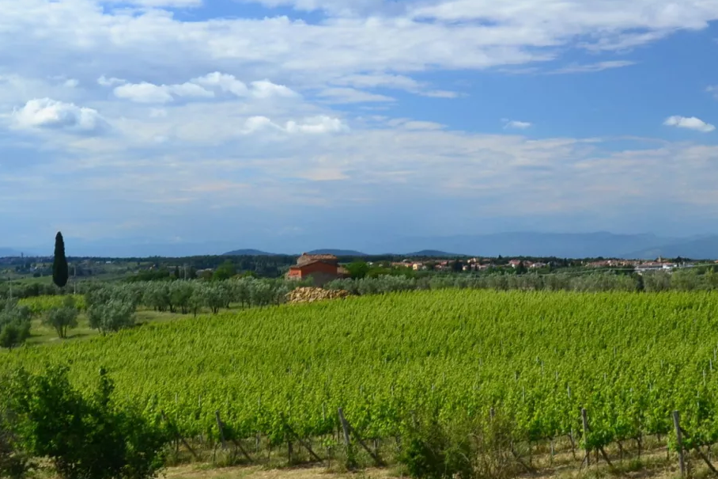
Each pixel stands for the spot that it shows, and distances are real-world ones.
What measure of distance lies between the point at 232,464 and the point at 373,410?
164 inches

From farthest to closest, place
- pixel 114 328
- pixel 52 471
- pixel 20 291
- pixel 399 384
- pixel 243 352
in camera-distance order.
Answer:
pixel 20 291, pixel 114 328, pixel 243 352, pixel 399 384, pixel 52 471

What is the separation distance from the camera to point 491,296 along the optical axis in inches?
1817

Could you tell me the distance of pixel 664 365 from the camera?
78.6 ft

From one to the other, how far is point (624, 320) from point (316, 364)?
1200cm

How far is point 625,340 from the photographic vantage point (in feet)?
101

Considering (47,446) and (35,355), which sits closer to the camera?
(47,446)

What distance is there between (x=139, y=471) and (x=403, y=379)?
10.6 metres

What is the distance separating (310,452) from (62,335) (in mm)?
36693

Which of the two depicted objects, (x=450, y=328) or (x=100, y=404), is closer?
(x=100, y=404)

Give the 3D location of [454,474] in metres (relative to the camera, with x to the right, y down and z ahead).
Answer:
(1.20, 2.92, 11.24)

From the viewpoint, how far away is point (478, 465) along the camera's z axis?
11.1m

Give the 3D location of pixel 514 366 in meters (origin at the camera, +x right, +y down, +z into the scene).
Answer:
(4.73, 3.88, 27.17)

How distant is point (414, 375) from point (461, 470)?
16007 millimetres

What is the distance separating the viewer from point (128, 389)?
1236 inches

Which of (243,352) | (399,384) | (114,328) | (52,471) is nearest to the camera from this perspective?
(52,471)

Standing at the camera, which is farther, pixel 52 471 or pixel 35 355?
pixel 35 355

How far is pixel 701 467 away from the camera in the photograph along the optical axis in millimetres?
16470

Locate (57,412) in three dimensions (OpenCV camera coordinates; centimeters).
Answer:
(-525, 304, 1657)

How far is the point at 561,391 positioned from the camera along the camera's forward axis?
68.4ft

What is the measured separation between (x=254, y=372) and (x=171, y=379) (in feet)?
10.2

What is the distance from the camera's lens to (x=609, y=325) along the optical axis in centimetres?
3395

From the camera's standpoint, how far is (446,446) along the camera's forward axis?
11191 mm
